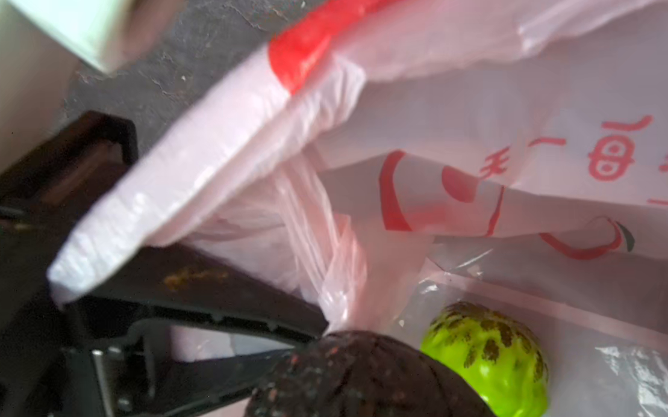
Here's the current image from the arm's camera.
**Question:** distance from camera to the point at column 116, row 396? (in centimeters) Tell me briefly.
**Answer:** 11.4 centimetres.

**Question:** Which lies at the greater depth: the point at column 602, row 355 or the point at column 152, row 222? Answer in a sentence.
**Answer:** I'd go with the point at column 602, row 355.

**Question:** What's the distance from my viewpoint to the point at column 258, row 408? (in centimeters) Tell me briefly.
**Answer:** Approximately 7.6 centimetres.

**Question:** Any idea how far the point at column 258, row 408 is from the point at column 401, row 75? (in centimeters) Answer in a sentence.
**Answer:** It's about 6.3 centimetres.

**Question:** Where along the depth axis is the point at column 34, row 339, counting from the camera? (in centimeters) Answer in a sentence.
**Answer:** The depth is 8.9 centimetres.

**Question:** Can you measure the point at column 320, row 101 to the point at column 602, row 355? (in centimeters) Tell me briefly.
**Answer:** approx 24.8 centimetres

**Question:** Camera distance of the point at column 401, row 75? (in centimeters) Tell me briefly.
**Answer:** Around 7.2 centimetres.

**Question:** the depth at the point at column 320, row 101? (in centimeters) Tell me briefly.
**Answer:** Depth: 7.2 centimetres.

